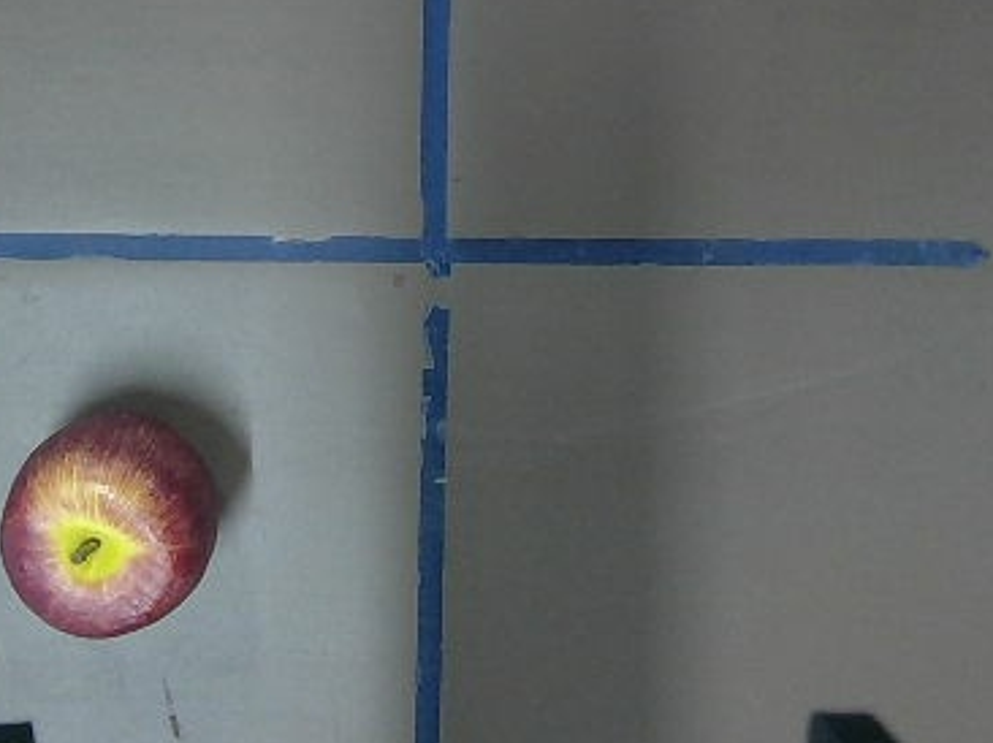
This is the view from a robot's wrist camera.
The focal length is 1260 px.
Input: What's the grasp width for the apple at pixel (x=112, y=503), in metres? A rough figure will do. Digits only.
Output: 0.08
Input: Need depth of the apple at pixel (x=112, y=503) from the camera. Give it in metres. A rough figure will do. Digits only.
Output: 0.44
